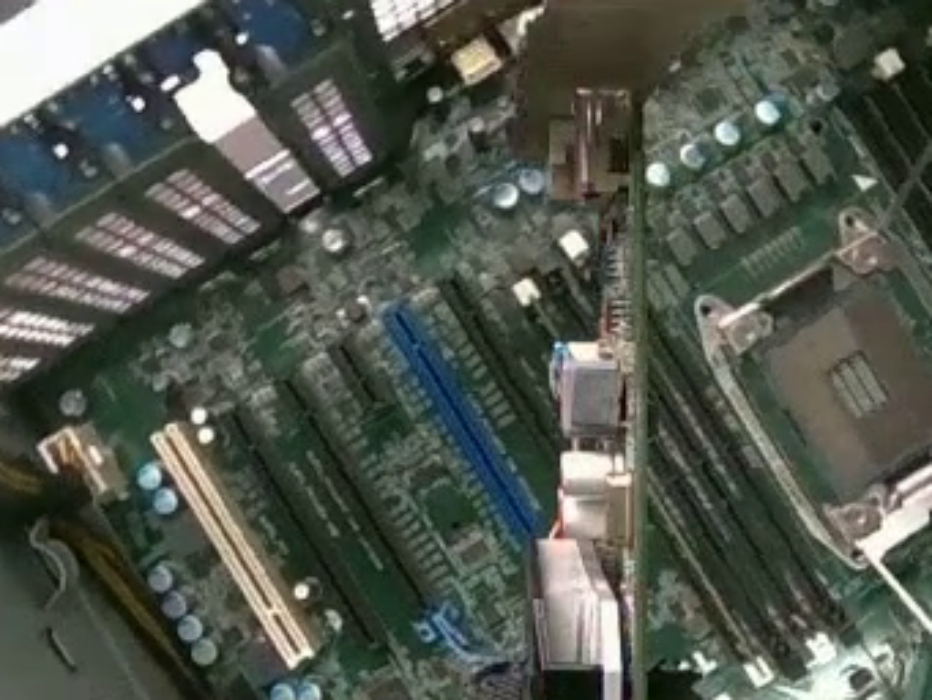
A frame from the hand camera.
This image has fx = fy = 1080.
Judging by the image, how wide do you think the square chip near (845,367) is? About 47 millimetres, judging by the image.
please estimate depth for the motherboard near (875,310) It's about 350 millimetres away.
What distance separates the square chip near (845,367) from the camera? Somewhere near 352 millimetres.
